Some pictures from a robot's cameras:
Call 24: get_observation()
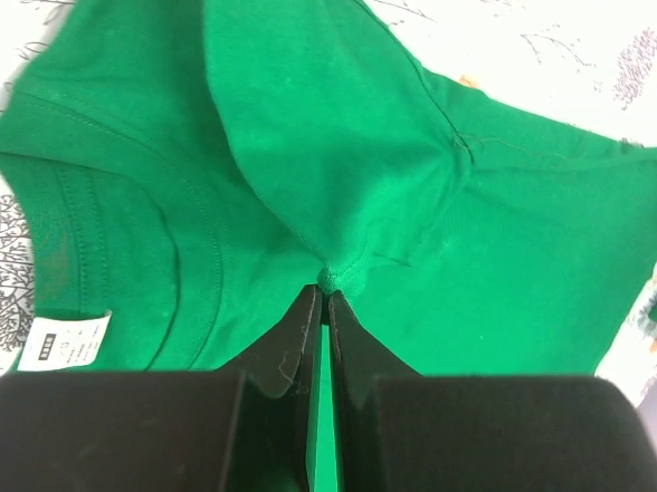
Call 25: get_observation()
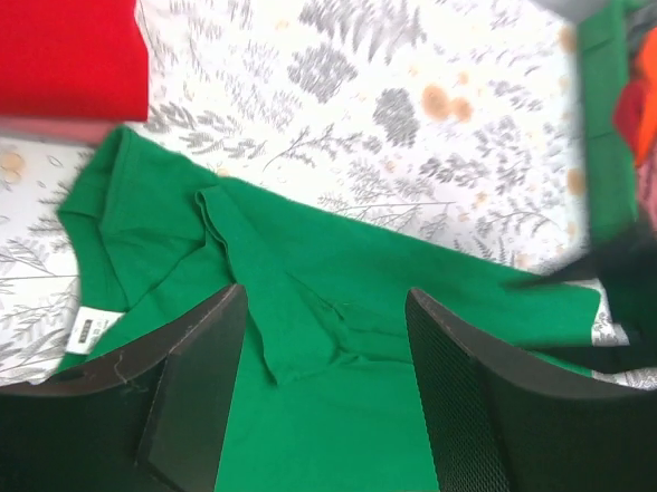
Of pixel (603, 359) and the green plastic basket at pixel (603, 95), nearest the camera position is pixel (603, 359).
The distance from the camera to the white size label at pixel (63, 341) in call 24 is 181 millimetres.
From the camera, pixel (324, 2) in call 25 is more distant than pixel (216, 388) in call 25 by 293 millimetres.
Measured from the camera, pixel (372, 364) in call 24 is 82 millimetres away.
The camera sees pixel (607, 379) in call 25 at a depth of 294 millimetres.
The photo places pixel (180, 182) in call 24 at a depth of 190 millimetres.
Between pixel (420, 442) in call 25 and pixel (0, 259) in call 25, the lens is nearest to pixel (0, 259) in call 25.
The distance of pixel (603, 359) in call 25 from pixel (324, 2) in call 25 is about 376 millimetres.
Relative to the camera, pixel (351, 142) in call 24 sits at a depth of 221 millimetres.
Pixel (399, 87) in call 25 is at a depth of 446 millimetres.
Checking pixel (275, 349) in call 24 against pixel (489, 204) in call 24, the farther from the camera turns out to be pixel (489, 204) in call 24.
